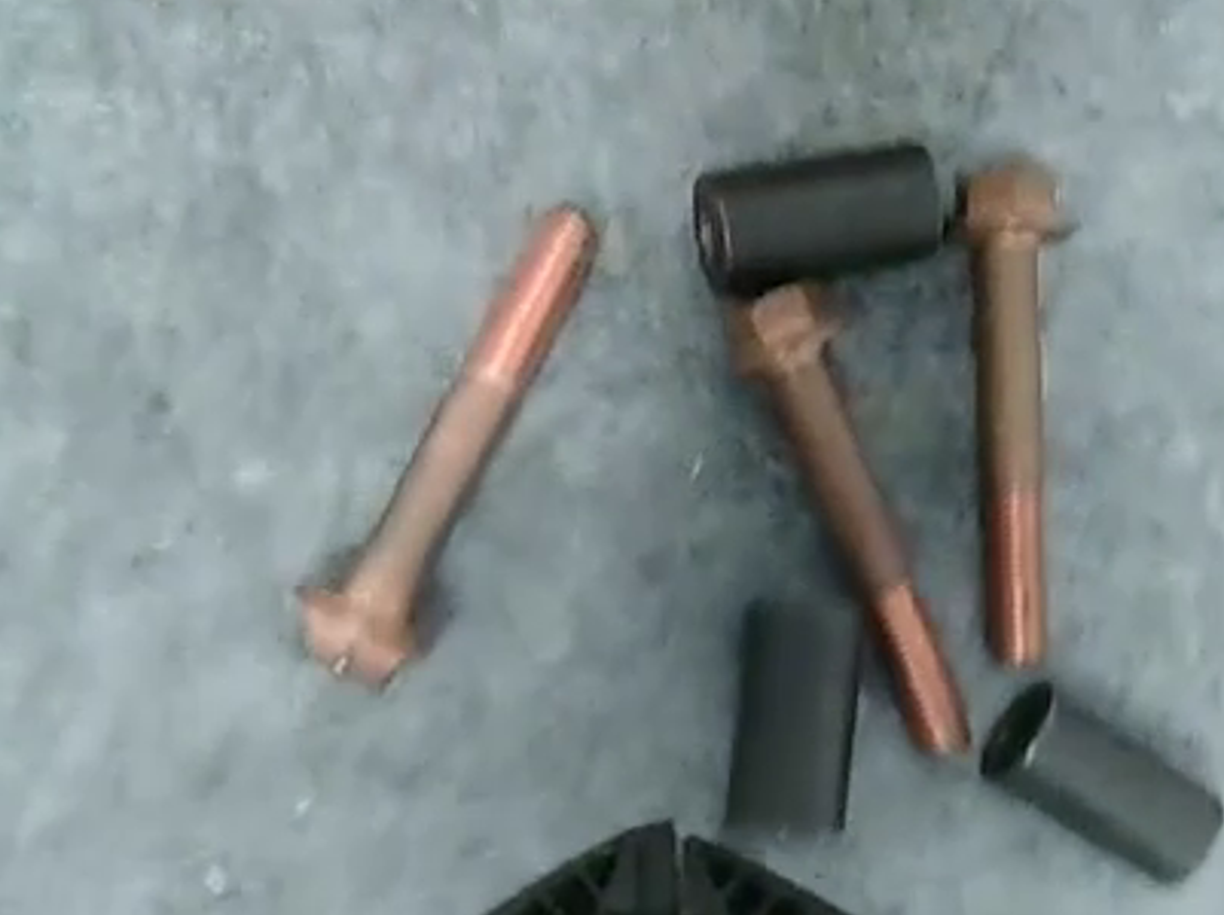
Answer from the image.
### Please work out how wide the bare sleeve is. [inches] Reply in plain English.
The width across the bare sleeve works out to 0.6in.

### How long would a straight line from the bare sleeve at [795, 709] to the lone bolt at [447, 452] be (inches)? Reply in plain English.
The distance of the bare sleeve from the lone bolt at [447, 452] is about 2.1in.

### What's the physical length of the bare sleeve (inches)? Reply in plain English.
The longest measurement of the bare sleeve is around 1.3in.

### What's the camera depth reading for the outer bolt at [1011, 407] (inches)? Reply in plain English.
The outer bolt at [1011, 407] appears at a camera distance of 7.1in.

